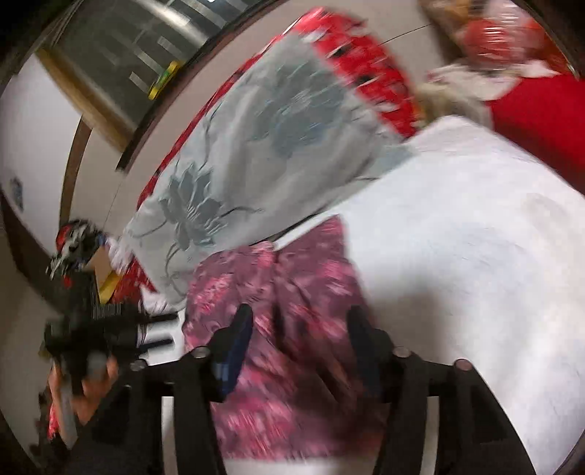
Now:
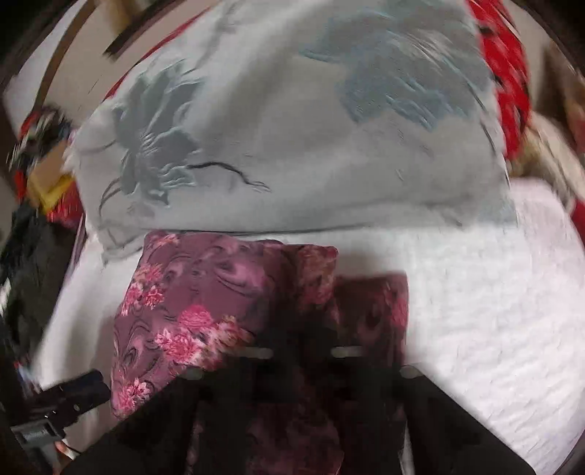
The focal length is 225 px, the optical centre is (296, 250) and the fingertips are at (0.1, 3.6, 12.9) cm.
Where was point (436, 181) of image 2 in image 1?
[341, 165]
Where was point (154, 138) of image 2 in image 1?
[195, 208]
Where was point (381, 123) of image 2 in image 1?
[298, 154]
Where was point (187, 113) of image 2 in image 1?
[210, 188]
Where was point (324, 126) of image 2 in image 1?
[275, 168]
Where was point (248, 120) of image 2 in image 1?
[242, 181]
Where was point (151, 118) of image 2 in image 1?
[190, 198]
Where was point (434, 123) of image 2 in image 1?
[321, 137]
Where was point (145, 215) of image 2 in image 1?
[200, 258]
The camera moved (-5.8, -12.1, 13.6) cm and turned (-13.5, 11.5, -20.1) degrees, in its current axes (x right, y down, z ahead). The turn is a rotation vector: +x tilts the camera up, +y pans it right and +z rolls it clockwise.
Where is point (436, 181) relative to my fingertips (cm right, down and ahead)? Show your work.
In image 1: (341, 165)
Lens distortion: too large to triangulate
Depth ~ 17.4 cm
Right of the camera ~ 13.1 cm
Down from the camera ~ -6.4 cm
From the fingertips = (right, down, depth) - fingertips = (13.1, -6.4, 17.4) - (0.1, 3.6, 12.9) = (13.0, -10.0, 4.5) cm
Would the fingertips close on that exact spot? no
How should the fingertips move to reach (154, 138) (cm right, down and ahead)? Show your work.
In image 1: (195, 208)
Lens distortion: too large to triangulate
Depth ~ 20.1 cm
Right of the camera ~ -16.6 cm
Down from the camera ~ -13.1 cm
From the fingertips = (right, down, depth) - fingertips = (-16.6, -13.1, 20.1) - (0.1, 3.6, 12.9) = (-16.7, -16.7, 7.2) cm
Would the fingertips close on that exact spot? no
